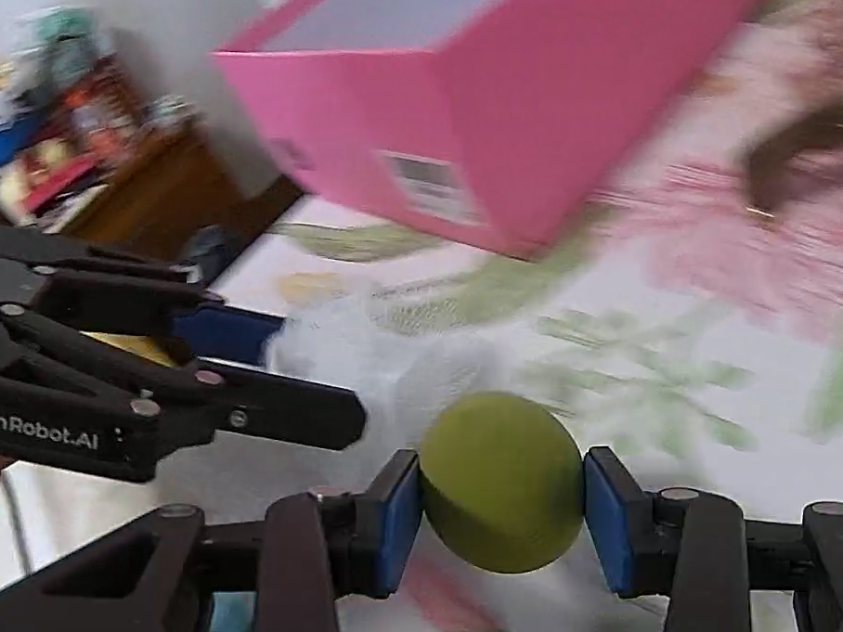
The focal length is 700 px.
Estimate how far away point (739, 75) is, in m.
0.35
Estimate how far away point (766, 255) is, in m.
0.26
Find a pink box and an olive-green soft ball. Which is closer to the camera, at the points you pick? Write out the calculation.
Pink box: pixel (460, 77), depth ≈ 24.6 cm
Olive-green soft ball: pixel (501, 470), depth ≈ 13.2 cm
Depths: 13.2 < 24.6
Closer to the camera: olive-green soft ball
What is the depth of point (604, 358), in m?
0.25
